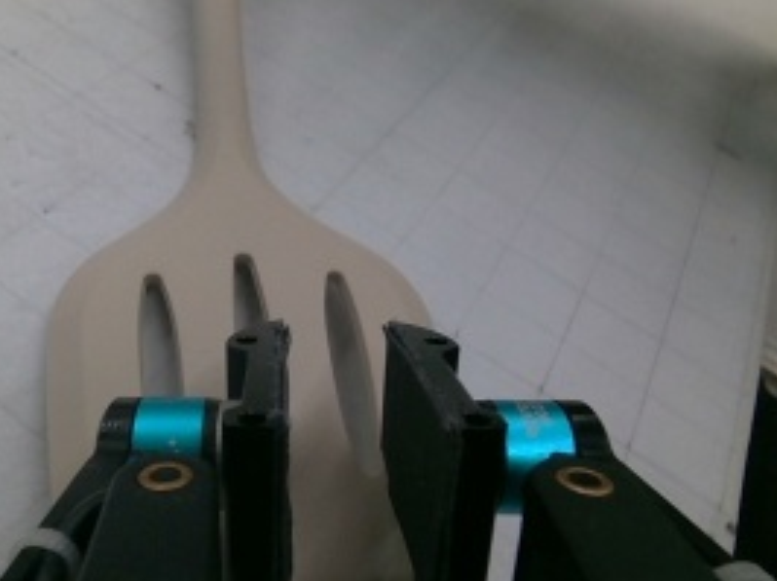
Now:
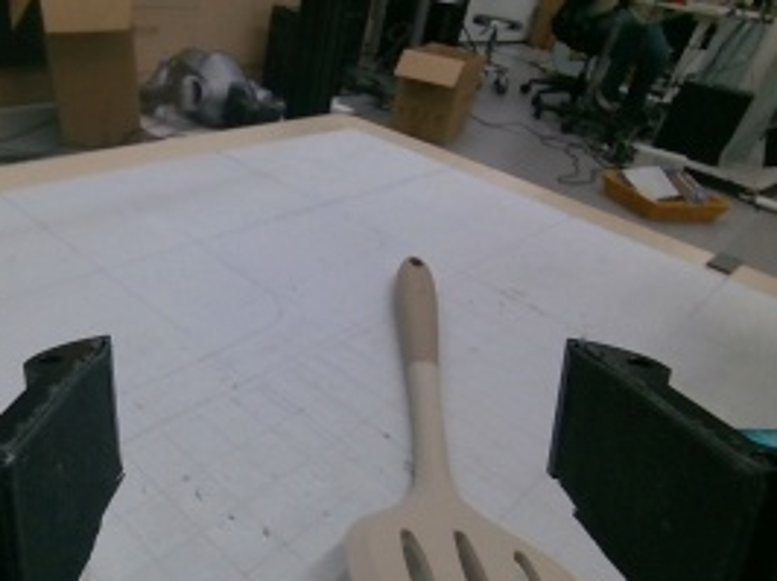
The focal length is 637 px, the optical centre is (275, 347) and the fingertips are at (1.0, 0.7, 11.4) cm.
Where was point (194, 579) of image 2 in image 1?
out of view
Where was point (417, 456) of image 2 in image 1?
[200, 120]
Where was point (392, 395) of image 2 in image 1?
[171, 28]
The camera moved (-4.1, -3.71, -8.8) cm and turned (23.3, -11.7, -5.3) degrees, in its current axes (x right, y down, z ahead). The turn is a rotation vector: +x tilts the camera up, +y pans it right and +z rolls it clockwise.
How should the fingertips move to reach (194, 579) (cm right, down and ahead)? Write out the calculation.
Same point in image 1: out of view, so can't triangulate
Depth by eye ≈ 21.5 cm
Right of the camera = (x − centre x) × depth / focal length = (194 − 275) × 21.5 / 637 = -2.7 cm
Down from the camera = (y − centre y) × depth / focal length = (579 − 347) × 21.5 / 637 = 7.8 cm
Offset = (right, down, depth) − fingertips = (-2.7, 7.8, 21.5) − (1.0, 0.7, 11.4) = (-3.7, 7.1, 10.1) cm
Between the fingers? no
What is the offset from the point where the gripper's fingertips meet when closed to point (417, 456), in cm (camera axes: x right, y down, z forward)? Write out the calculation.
Same point in image 1: (200, 120)
Lens distortion: small
With the camera's turn undone = (200, 120) rotated by (-23.3, 11.7, 5.3) degrees = (341, 389)
Shift in x = 341 − 417 = -76 px
Pixels from centre = 341 − 275 = 66 px
Depth = (focal length × move right − pixels from centre × move ahead) / shift = (637 × (-4.1) − 66 × (-8.8)) / (-76) = (-2611.7 − (-580.8)) / (-76) = -2030.9 / (-76) = 26.7 cm
Right of the camera = (x − centre x) × depth / focal length = (417 − 275) × 26.7 / 637 = 6.0 cm
Down from the camera = (y − centre y) × depth / focal length = (456 − 347) × 26.7 / 637 = 4.6 cm
Offset = (right, down, depth) − fingertips = (6.0, 4.6, 26.7) − (1.0, 0.7, 11.4) = (5.0, 3.9, 15.3) cm
Between the fingers? no
